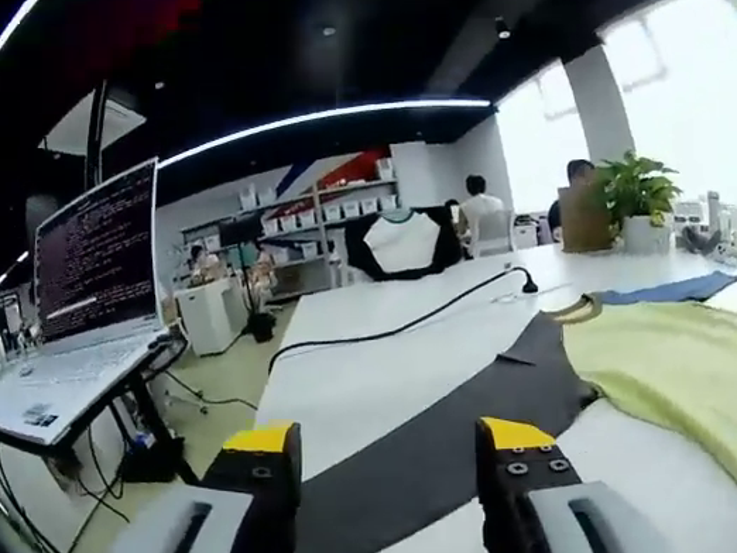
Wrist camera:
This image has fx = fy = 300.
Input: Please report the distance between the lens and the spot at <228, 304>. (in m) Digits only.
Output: 3.45
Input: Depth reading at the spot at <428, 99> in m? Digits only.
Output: 3.57
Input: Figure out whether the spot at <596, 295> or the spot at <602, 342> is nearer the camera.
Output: spot at <602, 342>
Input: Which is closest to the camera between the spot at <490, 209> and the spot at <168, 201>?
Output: spot at <490, 209>
